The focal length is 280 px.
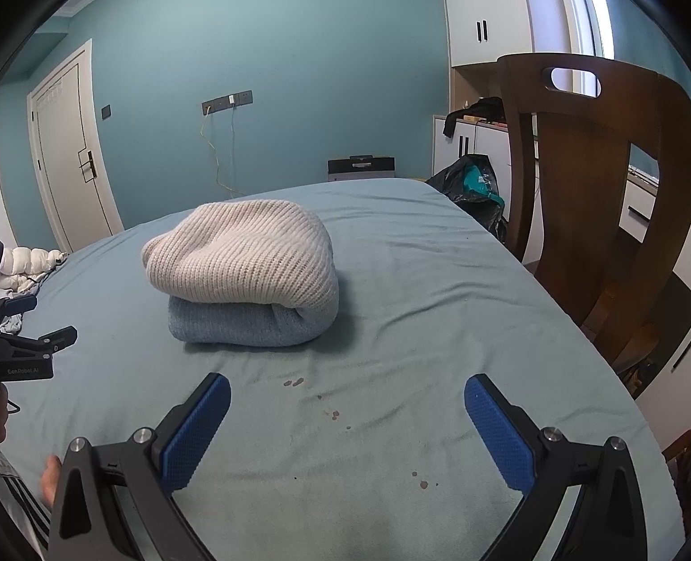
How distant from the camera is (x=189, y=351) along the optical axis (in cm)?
39.6

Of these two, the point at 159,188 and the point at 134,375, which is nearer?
the point at 134,375

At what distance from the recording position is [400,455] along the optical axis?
0.821ft

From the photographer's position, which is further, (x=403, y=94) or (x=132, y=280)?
(x=403, y=94)

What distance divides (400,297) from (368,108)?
181.2cm

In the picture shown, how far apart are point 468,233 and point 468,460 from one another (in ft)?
1.78

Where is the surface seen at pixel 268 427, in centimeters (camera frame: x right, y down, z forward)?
(-9.2, 17.3, 28.2)

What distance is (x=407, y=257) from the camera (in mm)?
553

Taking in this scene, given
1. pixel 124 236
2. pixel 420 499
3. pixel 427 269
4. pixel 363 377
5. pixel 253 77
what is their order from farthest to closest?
pixel 253 77 > pixel 124 236 > pixel 427 269 > pixel 363 377 > pixel 420 499

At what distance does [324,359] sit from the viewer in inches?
14.13

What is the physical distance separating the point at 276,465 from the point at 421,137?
220.4 centimetres

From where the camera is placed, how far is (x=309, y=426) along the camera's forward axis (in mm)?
283

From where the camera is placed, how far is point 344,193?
0.89 m

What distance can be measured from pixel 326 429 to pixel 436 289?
0.30 meters

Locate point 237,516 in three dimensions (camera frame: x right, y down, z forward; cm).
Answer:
(-11.8, 24.9, 19.4)

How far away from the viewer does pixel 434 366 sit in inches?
13.18

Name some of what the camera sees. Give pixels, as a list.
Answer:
- wooden chair [615, 194]

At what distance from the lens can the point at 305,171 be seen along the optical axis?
1914 millimetres
